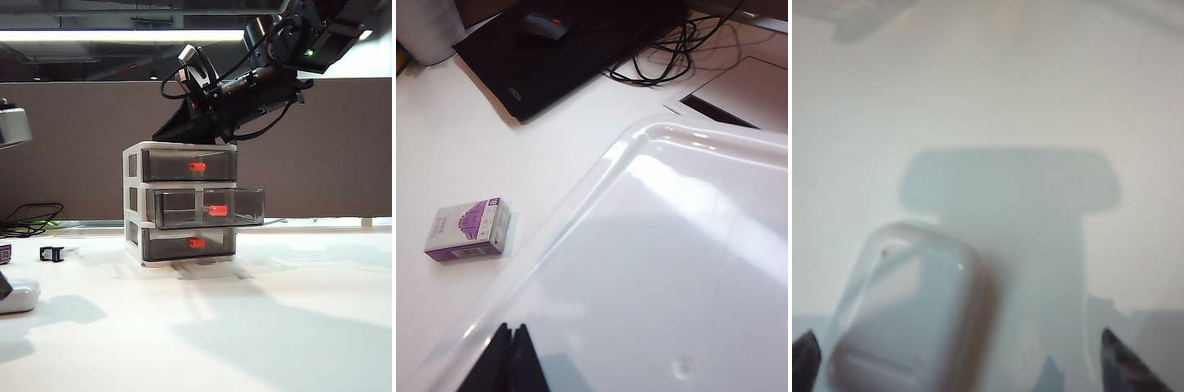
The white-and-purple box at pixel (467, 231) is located 266 mm from the end effector's fingertips.
